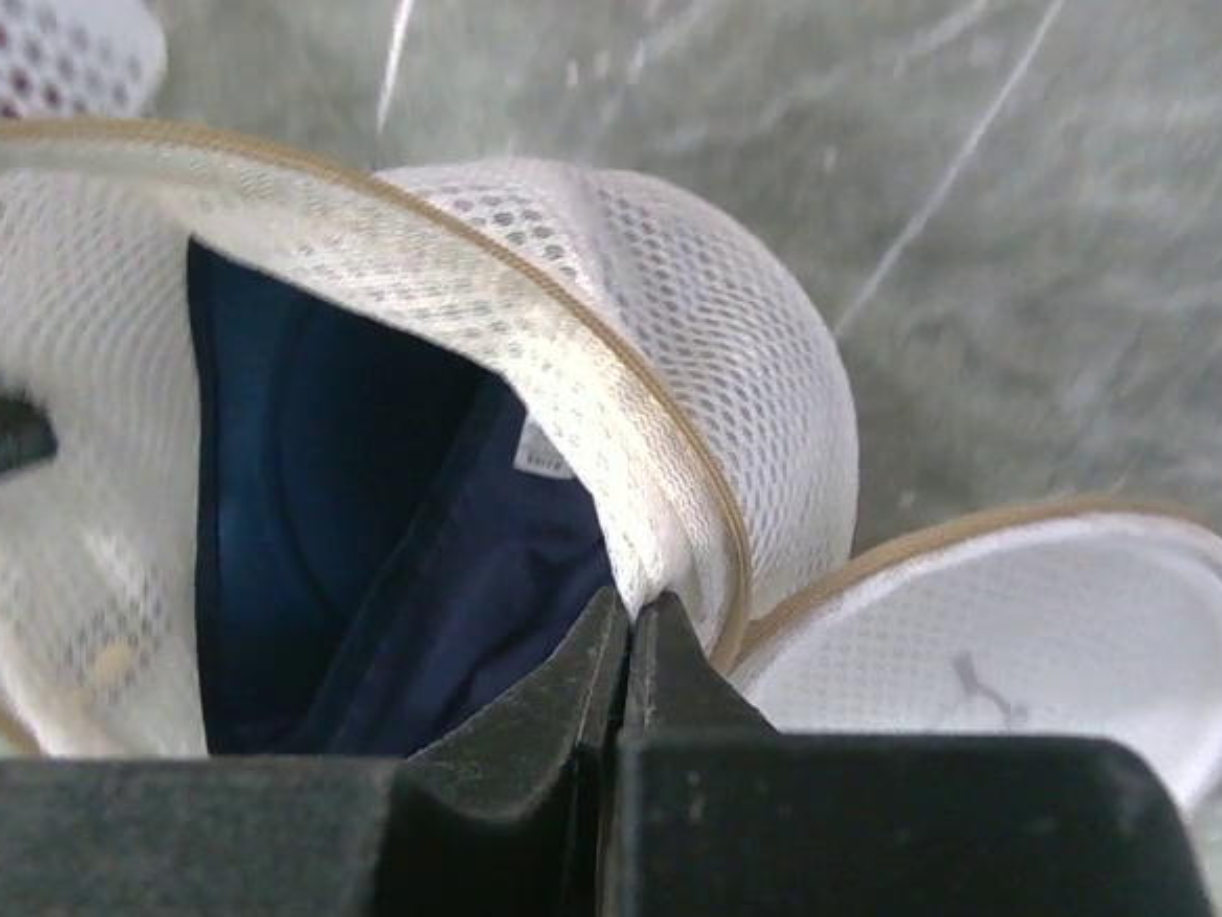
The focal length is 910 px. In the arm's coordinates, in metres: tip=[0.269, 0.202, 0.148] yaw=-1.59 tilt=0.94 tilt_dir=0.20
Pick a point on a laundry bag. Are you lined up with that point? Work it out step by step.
Laundry bag: pixel (3, 256)
Going straight down, the gripper lands at: (786, 575)
Offset right in the image: about -0.109 m
Offset up in the image: about 0.061 m
Image right, in the arm's axes = (cos(yaw), sin(yaw)) = (cos(-1.59), sin(-1.59)) = (-0.019, -1.000)
Image up, in the arm's axes = (-sin(yaw), cos(yaw)) = (1.000, -0.019)
Move = offset right * image right + offset up * image up = -0.109 * (-0.019, -1.000) + 0.061 * (1.000, -0.019) = (0.063, 0.108) m
New position = tip + move = (0.269, 0.202) + (0.063, 0.108) = (0.332, 0.310) m
Length of the move = sqrt(0.063^2 + 0.108^2) = 0.125 m
Lined up (within 0.02 m)? 0.125 >= 0.02, so no
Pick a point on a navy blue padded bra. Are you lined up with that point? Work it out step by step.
Navy blue padded bra: pixel (402, 564)
Going straight down, the gripper lands at: (786, 575)
Offset right in the image: about -0.099 m
Offset up in the image: about 0.004 m
Image right, in the arm's axes = (cos(yaw), sin(yaw)) = (cos(-1.59), sin(-1.59)) = (-0.019, -1.000)
Image up, in the arm's axes = (-sin(yaw), cos(yaw)) = (1.000, -0.019)
Move = offset right * image right + offset up * image up = -0.099 * (-0.019, -1.000) + 0.004 * (1.000, -0.019) = (0.006, 0.099) m
New position = tip + move = (0.269, 0.202) + (0.006, 0.099) = (0.275, 0.301) m
Length of the move = sqrt(0.006^2 + 0.099^2) = 0.099 m
Lined up (within 0.02 m)? 0.099 >= 0.02, so no
